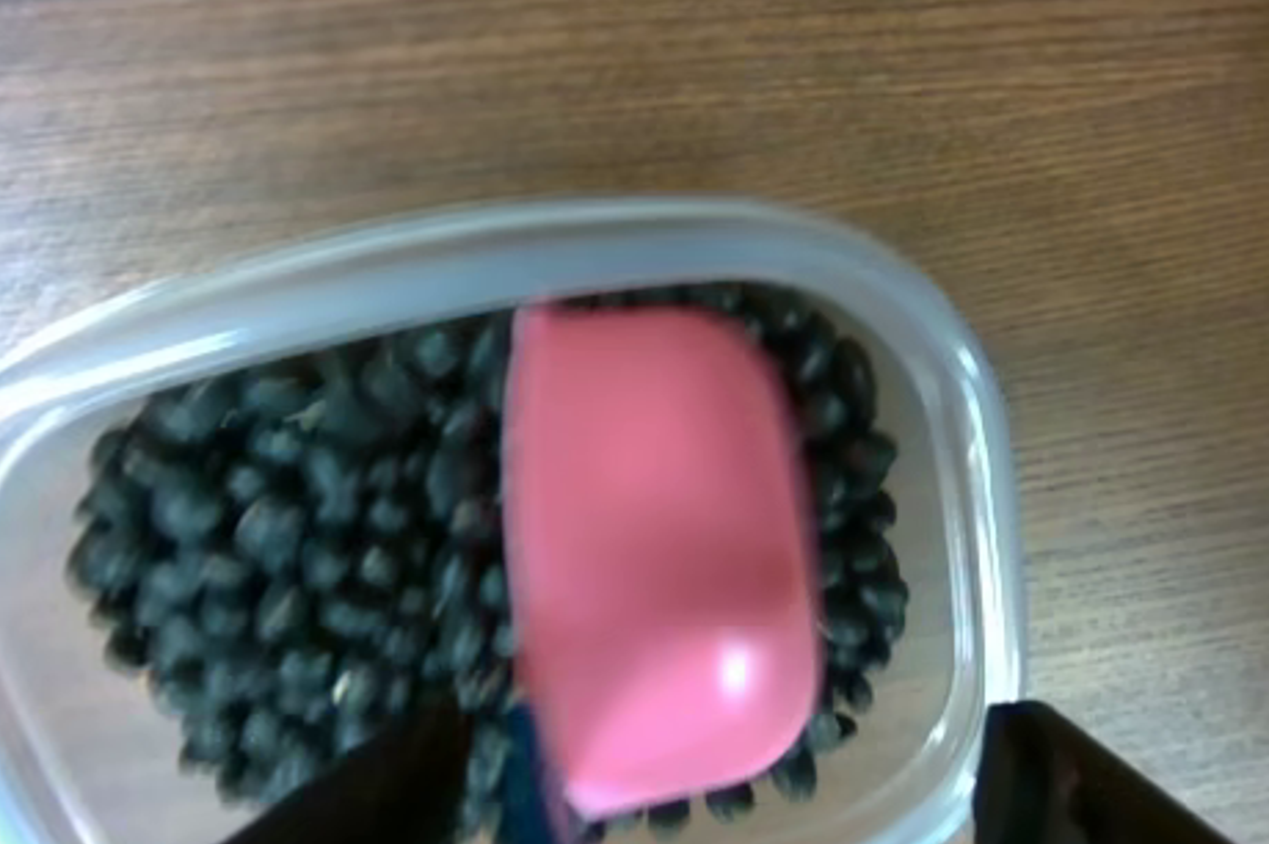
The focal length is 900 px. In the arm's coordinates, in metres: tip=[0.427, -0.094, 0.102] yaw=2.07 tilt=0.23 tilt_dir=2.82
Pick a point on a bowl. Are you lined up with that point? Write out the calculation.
Bowl: pixel (42, 737)
Going straight down, the gripper lands at: (703, 628)
Offset right in the picture: about -0.099 m
Offset up in the picture: about -0.025 m
Picture right, in the arm's axes = (cos(yaw), sin(yaw)) = (cos(2.07), sin(2.07)) = (-0.479, 0.878)
Picture up, in the arm's axes = (-sin(yaw), cos(yaw)) = (-0.878, -0.479)
Move = offset right * picture right + offset up * picture up = -0.099 * (-0.479, 0.878) + (-0.025) * (-0.878, -0.479) = (0.069, -0.075) m
Target = tip + move = (0.427, -0.094) + (0.069, -0.075) = (0.496, -0.169) m
Distance to move = sqrt(0.069^2 + (-0.075)^2) = 0.102 m
Lined up (within 0.02 m)? 0.102 >= 0.02, so no
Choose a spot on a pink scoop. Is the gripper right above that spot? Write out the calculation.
Pink scoop: pixel (655, 486)
Going straight down, the gripper lands at: (703, 628)
Offset right in the picture: about -0.005 m
Offset up in the picture: about 0.018 m
Picture right, in the arm's axes = (cos(yaw), sin(yaw)) = (cos(2.07), sin(2.07)) = (-0.479, 0.878)
Picture up, in the arm's axes = (-sin(yaw), cos(yaw)) = (-0.878, -0.479)
Move = offset right * picture right + offset up * picture up = -0.005 * (-0.479, 0.878) + 0.018 * (-0.878, -0.479) = (-0.013, -0.013) m
Target = tip + move = (0.427, -0.094) + (-0.013, -0.013) = (0.414, -0.107) m
Distance to move = sqrt((-0.013)^2 + (-0.013)^2) = 0.018 m
Lined up (within 0.02 m)? 0.018 < 0.02, so yes
